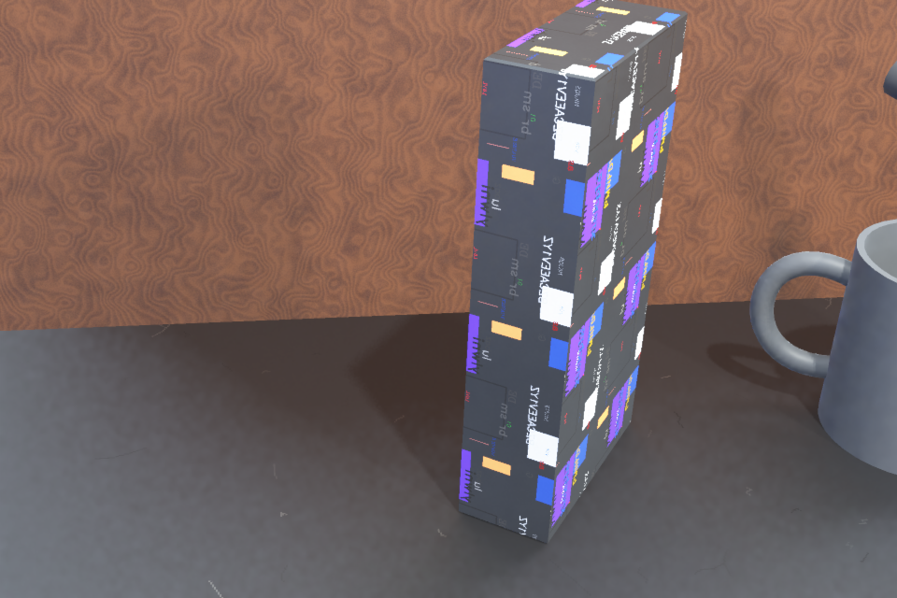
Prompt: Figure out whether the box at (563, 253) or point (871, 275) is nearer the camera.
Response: box at (563, 253)

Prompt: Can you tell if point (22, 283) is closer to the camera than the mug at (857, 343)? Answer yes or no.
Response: No

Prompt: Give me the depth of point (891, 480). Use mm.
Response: 468

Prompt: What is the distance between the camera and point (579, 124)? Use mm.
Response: 349

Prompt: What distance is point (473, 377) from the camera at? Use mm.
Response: 409

